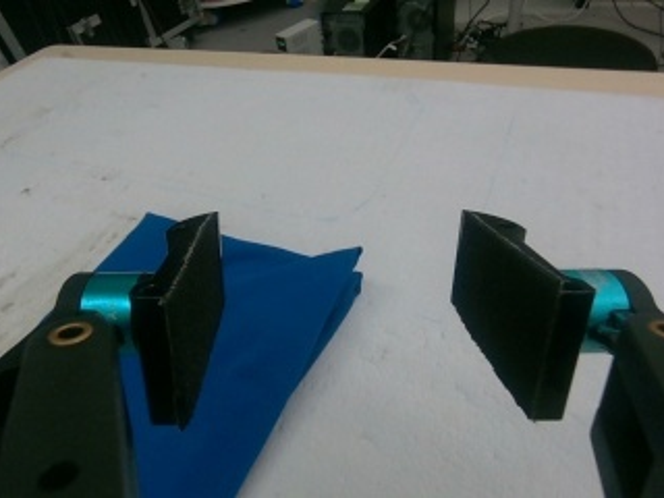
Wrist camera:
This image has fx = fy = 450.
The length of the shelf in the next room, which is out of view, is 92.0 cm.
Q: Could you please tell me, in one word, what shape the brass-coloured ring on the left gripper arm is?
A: Round
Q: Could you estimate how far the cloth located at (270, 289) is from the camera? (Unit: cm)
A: 24.9 cm
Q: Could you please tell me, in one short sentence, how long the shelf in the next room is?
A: The shelf in the next room is 92.0 cm long.
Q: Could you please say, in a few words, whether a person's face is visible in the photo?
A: No, there isn't one visible.
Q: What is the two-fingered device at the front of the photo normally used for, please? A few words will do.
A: Gripping and holding objects
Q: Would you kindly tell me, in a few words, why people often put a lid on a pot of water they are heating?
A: To make it boil faster
